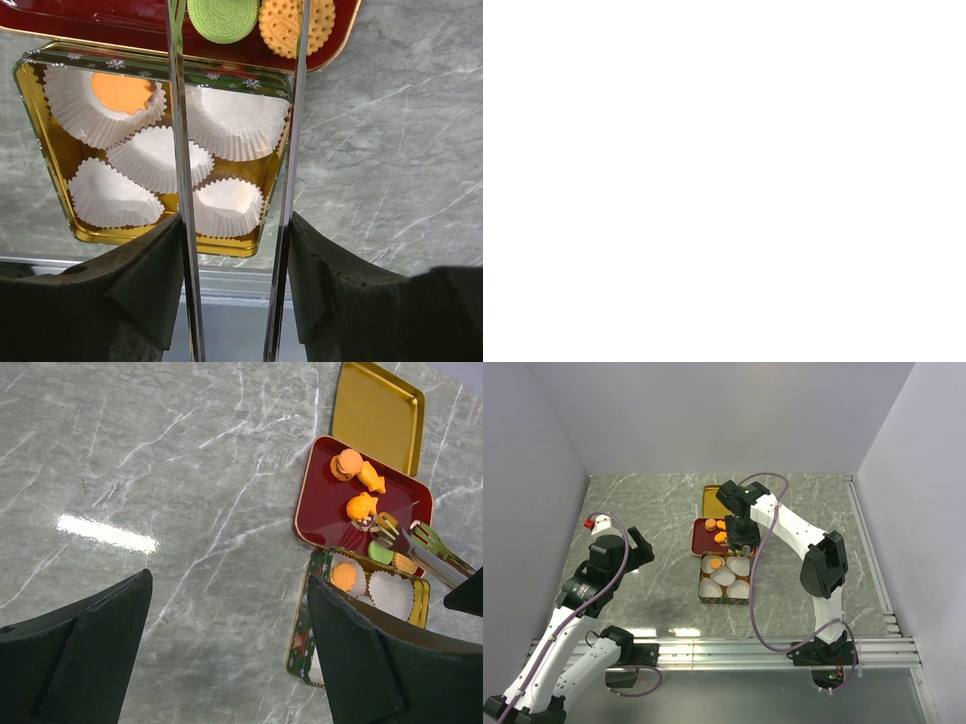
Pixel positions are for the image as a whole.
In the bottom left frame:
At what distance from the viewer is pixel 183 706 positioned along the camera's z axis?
1.102 ft

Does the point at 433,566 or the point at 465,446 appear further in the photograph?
the point at 465,446

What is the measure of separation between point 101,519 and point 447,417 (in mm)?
636

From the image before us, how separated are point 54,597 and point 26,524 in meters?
0.082

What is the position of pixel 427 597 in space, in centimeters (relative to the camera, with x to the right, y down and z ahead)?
(26.3, 7.4, 41.1)

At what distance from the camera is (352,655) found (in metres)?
0.089

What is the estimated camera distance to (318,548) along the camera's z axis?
1.359 ft

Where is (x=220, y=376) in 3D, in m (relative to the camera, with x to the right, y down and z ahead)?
(-0.028, -0.237, 0.410)

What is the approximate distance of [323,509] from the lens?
433 millimetres

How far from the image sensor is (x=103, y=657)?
0.325ft

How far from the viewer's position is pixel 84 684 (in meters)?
0.087

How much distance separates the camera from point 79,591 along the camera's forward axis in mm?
317

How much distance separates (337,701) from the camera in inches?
4.02

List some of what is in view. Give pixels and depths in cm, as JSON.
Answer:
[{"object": "orange fish-shaped cookie", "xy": [371, 477], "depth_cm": 44.8}, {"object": "orange sandwich cookie", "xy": [347, 463], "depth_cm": 42.8}]

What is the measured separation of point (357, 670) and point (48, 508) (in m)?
0.345

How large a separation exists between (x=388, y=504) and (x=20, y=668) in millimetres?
513

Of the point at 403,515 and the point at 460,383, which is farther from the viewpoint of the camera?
the point at 460,383

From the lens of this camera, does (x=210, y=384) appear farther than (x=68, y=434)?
Yes
